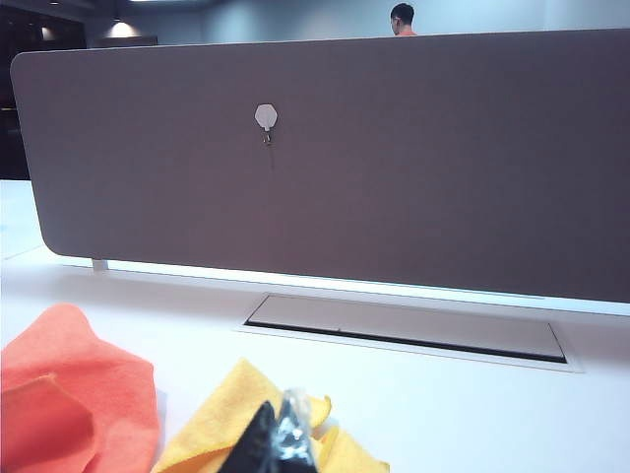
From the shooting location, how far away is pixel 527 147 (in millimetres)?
542

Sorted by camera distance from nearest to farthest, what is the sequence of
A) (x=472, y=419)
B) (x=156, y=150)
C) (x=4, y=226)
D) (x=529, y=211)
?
(x=472, y=419) → (x=529, y=211) → (x=156, y=150) → (x=4, y=226)

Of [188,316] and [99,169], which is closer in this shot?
[188,316]

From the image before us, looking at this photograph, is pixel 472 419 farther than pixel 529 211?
No

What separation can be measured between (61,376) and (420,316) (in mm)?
403

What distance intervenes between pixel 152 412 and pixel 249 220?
332 mm

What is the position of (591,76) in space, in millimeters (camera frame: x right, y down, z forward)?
(303, -178, 504)

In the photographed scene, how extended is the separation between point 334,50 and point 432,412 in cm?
42.9

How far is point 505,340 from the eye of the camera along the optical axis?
20.58 inches

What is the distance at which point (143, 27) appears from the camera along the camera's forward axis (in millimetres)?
5346

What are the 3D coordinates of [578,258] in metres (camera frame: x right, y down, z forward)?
(0.324, 0.030, 0.566)

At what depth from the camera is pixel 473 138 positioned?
553mm

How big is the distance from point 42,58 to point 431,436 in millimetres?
720

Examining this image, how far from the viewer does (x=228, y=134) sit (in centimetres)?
62.8

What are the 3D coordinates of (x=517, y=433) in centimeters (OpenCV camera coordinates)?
(16.7, 16.8, 38.1)

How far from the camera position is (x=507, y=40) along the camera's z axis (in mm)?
514

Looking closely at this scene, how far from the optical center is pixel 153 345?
0.522 meters

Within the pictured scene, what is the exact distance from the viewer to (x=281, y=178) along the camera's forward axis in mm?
629

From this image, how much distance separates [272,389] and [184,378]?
0.455 ft

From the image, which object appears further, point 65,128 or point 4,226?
point 4,226

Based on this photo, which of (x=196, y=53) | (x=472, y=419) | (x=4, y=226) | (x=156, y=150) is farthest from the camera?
(x=4, y=226)

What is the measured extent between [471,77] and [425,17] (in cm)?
412.7

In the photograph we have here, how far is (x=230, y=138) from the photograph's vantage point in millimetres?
629
